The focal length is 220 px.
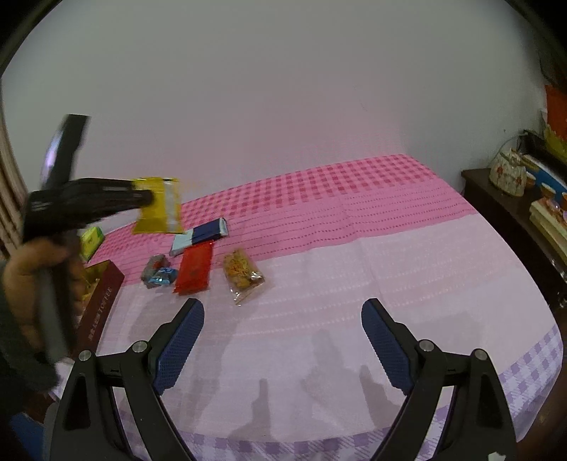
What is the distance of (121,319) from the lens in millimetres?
287

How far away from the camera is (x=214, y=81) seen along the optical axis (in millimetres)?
384

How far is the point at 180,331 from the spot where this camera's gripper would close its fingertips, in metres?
0.067

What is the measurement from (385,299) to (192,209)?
1.632ft

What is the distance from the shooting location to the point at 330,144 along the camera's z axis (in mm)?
490

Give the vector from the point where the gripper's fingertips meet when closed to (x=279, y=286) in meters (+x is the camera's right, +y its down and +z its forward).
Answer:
(-0.006, 0.021, 0.144)

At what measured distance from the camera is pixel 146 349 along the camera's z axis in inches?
2.53

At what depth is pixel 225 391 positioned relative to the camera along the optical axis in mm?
180

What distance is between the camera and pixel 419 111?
0.413 metres

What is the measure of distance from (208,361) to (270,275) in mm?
139

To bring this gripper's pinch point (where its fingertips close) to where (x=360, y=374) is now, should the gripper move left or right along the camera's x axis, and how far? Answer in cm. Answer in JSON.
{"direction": "right", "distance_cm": 7.1}

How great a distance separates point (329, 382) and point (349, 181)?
15.08 inches

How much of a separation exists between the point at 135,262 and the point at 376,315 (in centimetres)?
49.9

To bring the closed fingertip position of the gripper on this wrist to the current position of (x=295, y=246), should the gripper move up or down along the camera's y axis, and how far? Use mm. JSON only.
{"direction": "up", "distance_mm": 28}

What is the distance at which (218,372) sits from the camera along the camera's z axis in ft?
0.652

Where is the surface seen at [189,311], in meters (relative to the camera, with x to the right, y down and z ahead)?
(-0.044, 0.032, 0.091)

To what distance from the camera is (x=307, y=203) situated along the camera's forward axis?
407mm

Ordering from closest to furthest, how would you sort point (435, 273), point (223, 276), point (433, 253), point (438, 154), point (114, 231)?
point (435, 273) < point (433, 253) < point (223, 276) < point (438, 154) < point (114, 231)

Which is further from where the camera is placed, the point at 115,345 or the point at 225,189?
the point at 225,189

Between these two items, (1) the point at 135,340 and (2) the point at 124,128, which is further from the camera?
(2) the point at 124,128

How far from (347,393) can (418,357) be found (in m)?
0.132

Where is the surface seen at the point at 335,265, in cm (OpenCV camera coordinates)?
(6.7, 3.1, 27.6)

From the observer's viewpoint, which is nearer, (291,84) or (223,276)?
(223,276)

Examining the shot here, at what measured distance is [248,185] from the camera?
539mm

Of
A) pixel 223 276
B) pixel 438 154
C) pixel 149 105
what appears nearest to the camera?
pixel 223 276

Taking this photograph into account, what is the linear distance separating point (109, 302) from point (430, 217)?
0.600 metres

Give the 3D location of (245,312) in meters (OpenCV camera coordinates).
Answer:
(-0.046, 0.087, 0.254)
